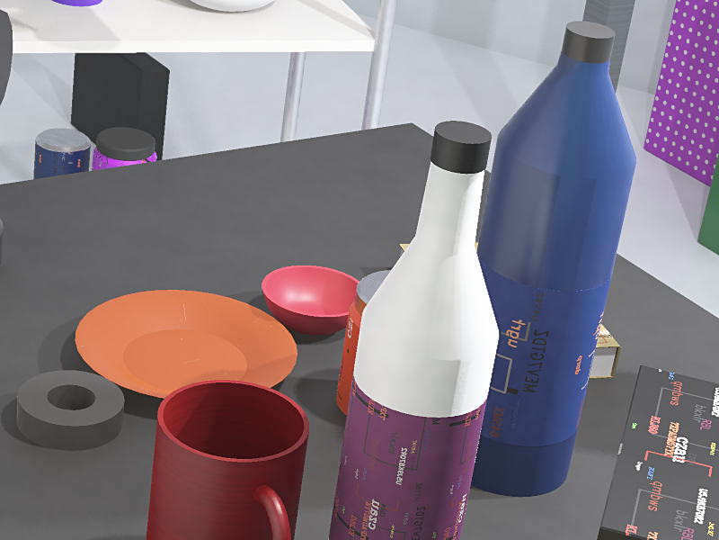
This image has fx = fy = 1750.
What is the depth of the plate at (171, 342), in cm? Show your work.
True size ~ 15.6 cm
Edge pixels: (78, 351), (287, 331)
Size in pixels = sqrt((287 - 78)**2 + (351 - 331)**2) = 210 px
Distance = focal length * true size / size in pixels = 1750 * 15.6 / 210 = 130.0 cm
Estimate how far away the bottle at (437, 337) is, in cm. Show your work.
True size ~ 7.5 cm
Edge pixels: (360, 325), (496, 346)
Size in pixels = sqrt((496 - 360)**2 + (346 - 325)**2) = 138 px
Distance = focal length * true size / size in pixels = 1750 * 7.5 / 138 = 95.1 cm
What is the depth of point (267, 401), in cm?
102.4
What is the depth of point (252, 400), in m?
1.03
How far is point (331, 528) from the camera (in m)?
1.02
